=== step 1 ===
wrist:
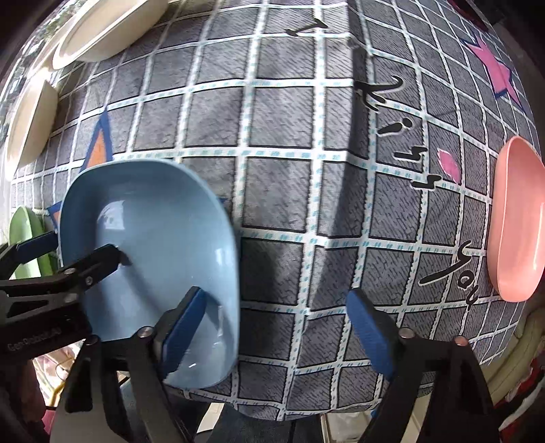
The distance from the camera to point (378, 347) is 65 millimetres.
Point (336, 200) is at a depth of 109 millimetres.
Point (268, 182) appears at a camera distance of 112 millimetres.
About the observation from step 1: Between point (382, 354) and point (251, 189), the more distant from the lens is point (251, 189).
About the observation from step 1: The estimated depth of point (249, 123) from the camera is 107 millimetres.
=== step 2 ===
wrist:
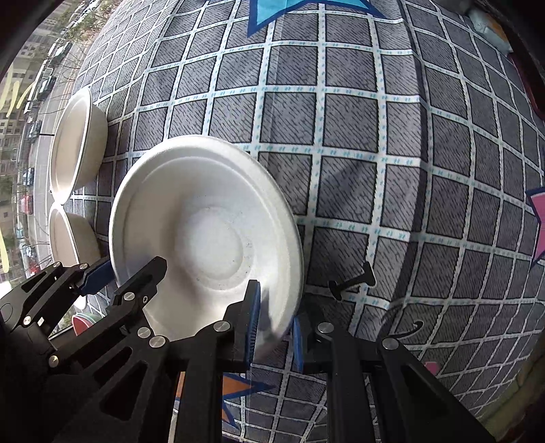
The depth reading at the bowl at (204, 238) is 136 millimetres.
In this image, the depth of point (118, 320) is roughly 71 millimetres.
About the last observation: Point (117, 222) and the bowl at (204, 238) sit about 64 millimetres from each other.
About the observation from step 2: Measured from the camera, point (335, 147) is 121 millimetres away.
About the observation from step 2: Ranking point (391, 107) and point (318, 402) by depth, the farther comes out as point (318, 402).
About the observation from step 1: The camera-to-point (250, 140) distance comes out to 109 millimetres.
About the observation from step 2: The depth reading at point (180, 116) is 144 millimetres.
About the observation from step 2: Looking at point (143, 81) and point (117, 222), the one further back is point (143, 81).
